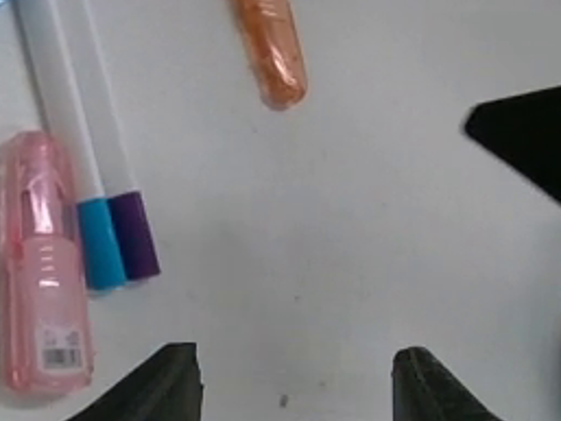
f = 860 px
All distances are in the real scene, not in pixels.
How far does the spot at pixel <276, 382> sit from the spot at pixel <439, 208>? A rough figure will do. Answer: 17 cm.
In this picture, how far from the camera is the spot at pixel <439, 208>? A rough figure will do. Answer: 46 cm.
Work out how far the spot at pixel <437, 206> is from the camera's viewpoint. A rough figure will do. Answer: 46 cm.
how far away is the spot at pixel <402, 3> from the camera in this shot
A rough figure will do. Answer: 49 cm.
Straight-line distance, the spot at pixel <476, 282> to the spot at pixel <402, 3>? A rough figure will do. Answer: 16 cm.
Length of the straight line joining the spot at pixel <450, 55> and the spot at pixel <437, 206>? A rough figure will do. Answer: 11 cm.
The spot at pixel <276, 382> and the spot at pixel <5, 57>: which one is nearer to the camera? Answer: The spot at pixel <5, 57>.
